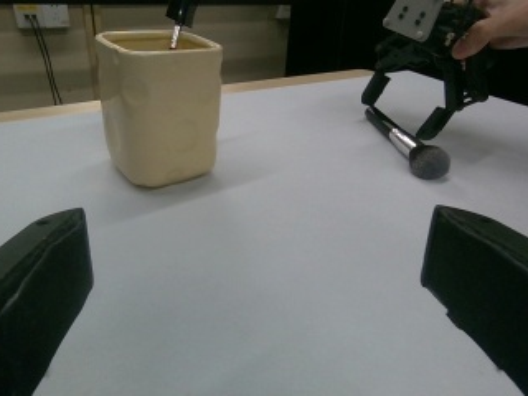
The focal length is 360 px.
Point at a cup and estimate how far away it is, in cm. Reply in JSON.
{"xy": [159, 80], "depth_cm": 24.5}
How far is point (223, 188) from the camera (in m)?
0.308
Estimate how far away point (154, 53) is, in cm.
23.6
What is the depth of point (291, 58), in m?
1.480
